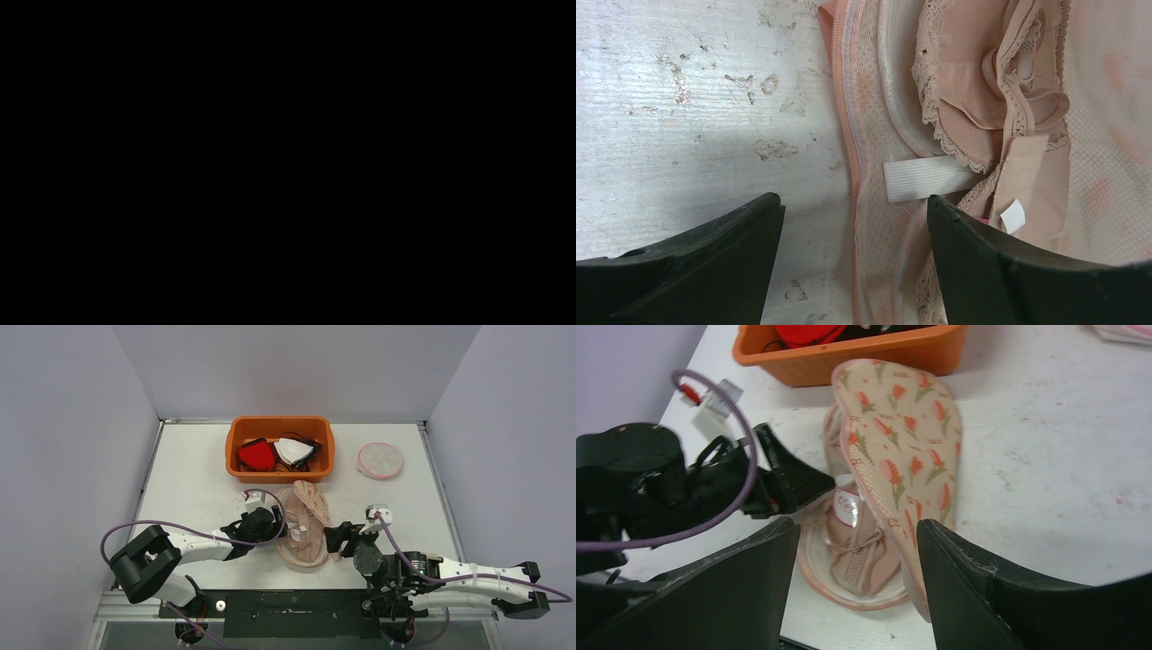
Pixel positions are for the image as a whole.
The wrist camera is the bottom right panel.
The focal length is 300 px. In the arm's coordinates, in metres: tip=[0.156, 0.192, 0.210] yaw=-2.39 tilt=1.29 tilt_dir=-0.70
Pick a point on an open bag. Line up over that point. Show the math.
Open bag: at (861, 548)
Spot straight below the gripper: (903, 555)
Gap right in the image ≈ -0.069 m
Gap up in the image ≈ 0.025 m
Image right, in the arm's axes = (cos(yaw), sin(yaw)) = (cos(-2.39), sin(-2.39)) = (-0.731, -0.683)
Image up, in the arm's axes = (-sin(yaw), cos(yaw)) = (0.683, -0.731)
Move = gap right · image right + gap up · image up = -0.069 · (-0.731, -0.683) + 0.025 · (0.683, -0.731) = (0.068, 0.029) m
New position = tip + move = (0.156, 0.192) + (0.068, 0.029) = (0.224, 0.221) m
Length of the move = √(0.068² + 0.029²) = 0.074 m
Lined up to begin with (within 0.02 m)? 0.074 ≥ 0.02, so no
